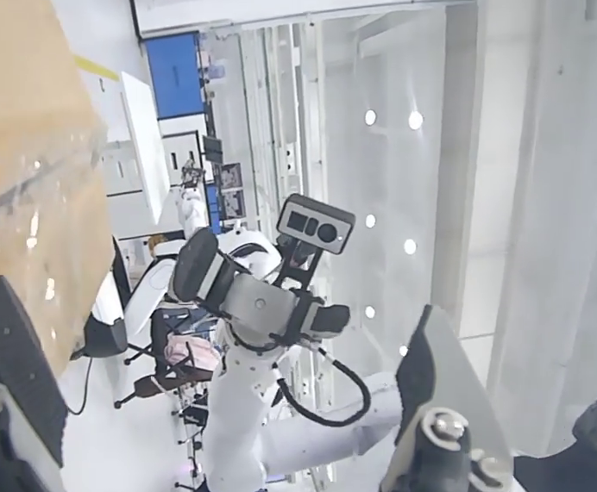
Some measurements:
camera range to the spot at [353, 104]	847.7 cm
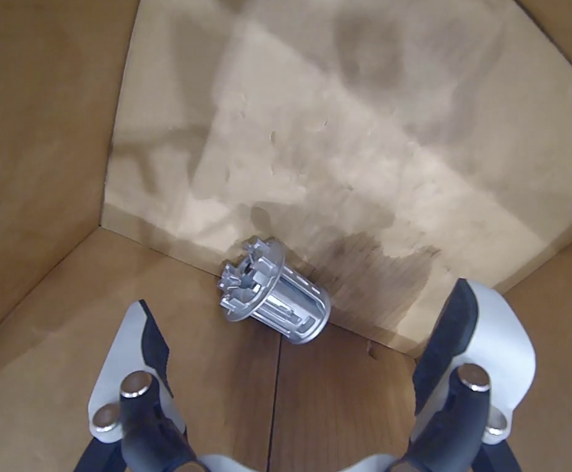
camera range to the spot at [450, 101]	15.4 cm
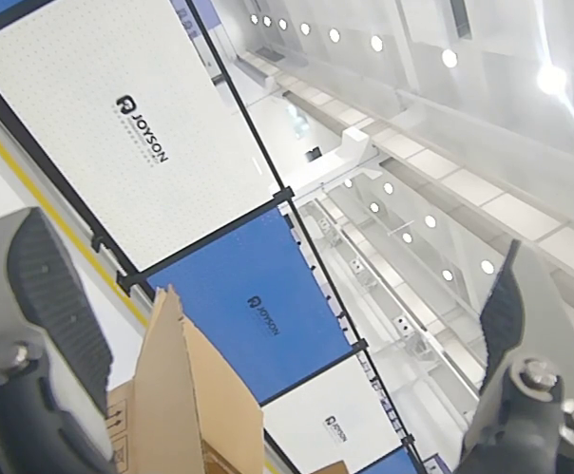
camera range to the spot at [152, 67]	225.3 cm
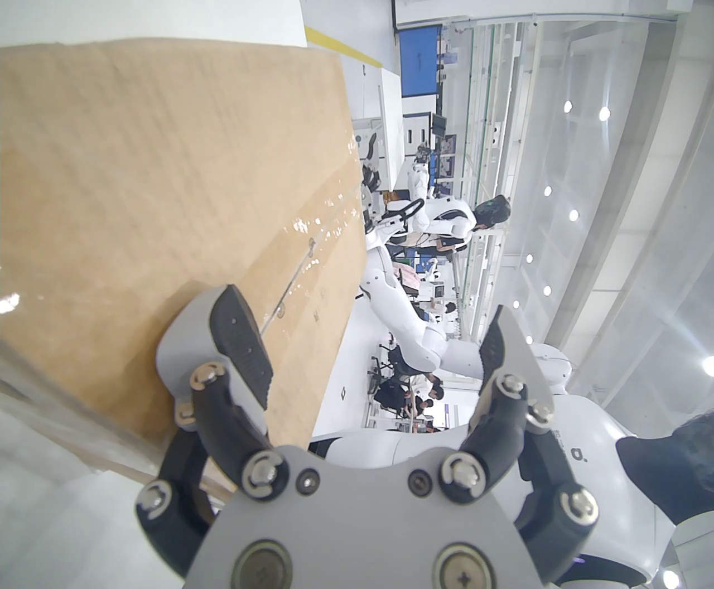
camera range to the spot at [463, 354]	62.3 cm
